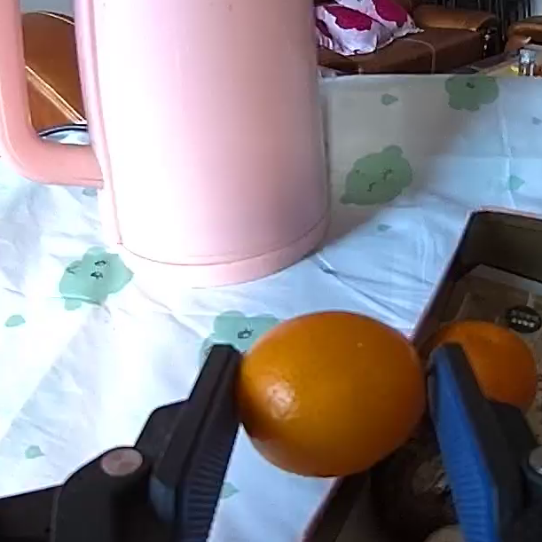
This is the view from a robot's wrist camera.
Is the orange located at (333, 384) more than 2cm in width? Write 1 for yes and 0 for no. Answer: 1
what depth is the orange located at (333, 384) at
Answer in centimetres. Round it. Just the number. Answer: 10
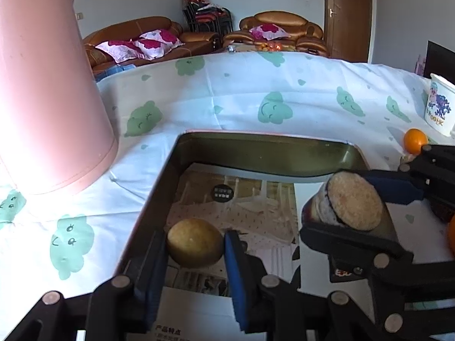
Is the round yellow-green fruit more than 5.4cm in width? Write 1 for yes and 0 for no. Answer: 0
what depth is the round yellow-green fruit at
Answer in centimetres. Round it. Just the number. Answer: 10
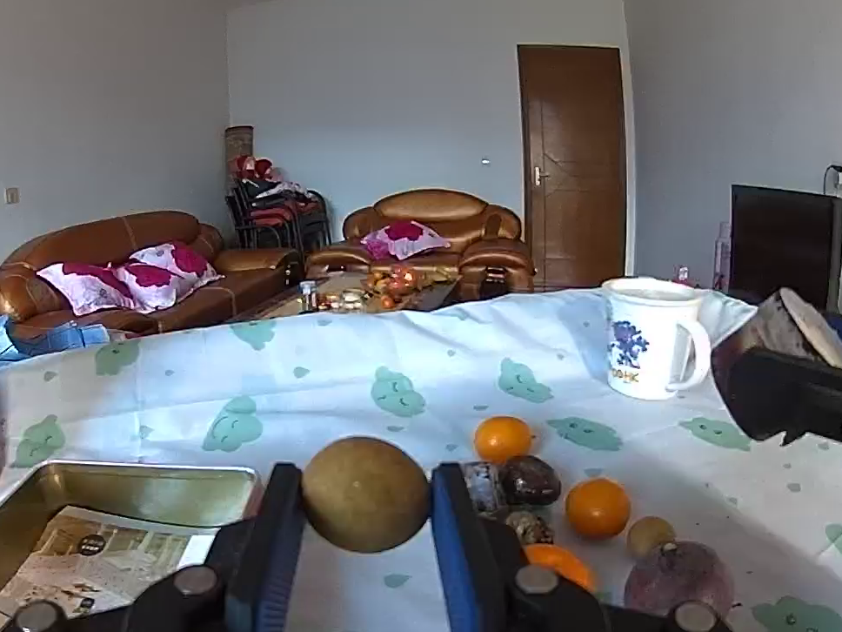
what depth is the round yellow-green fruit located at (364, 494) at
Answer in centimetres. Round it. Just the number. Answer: 11
